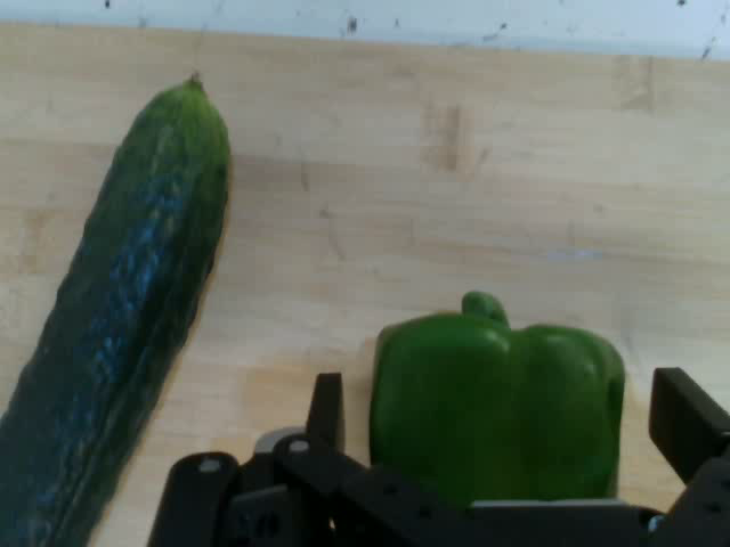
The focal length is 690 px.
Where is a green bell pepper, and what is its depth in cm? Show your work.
Location: (487, 410)
Edge pixels: (373, 392), (621, 410)
Span in the image = √((621 − 373)² + (410 − 392)²) = 249 px
Real span ≈ 5.9 cm
Distance = focal length × real span ÷ span in the image = 690 × 5.9 ÷ 249 = 16.3 cm
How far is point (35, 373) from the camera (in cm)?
20.3
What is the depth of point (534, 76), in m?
0.25
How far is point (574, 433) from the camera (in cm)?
15.8
